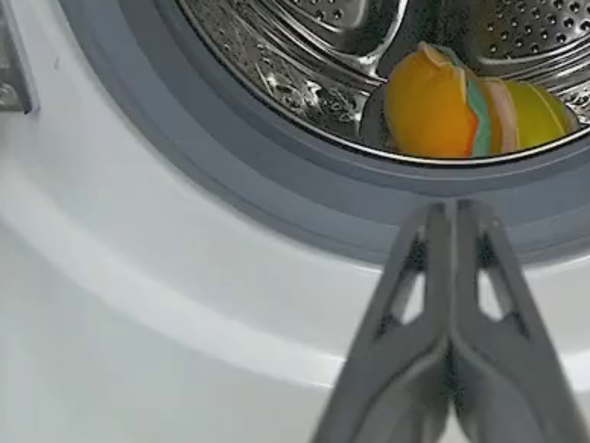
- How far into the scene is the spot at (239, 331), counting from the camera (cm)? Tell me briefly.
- Around 44.7 cm.
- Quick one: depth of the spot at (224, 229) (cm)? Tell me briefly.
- Approximately 41.8 cm.
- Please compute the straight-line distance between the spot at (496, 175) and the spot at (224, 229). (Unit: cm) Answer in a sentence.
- I'd say 15.4 cm.
